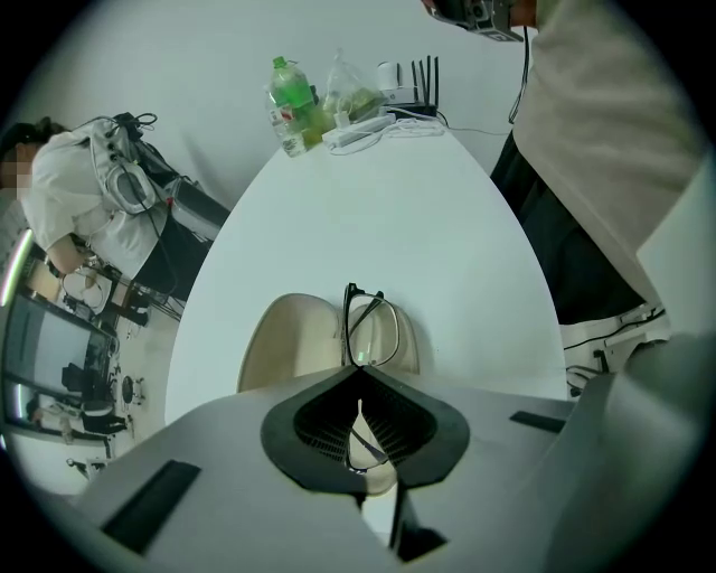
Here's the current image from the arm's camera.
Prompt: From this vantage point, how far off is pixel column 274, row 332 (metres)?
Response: 0.148 metres

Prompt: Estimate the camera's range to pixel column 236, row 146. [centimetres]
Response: 70.7 centimetres

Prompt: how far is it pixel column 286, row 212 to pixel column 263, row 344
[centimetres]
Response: 26.0 centimetres

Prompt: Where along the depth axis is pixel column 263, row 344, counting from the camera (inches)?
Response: 5.4 inches

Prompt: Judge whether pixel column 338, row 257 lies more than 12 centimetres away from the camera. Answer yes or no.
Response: yes

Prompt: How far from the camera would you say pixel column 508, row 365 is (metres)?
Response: 0.133 metres

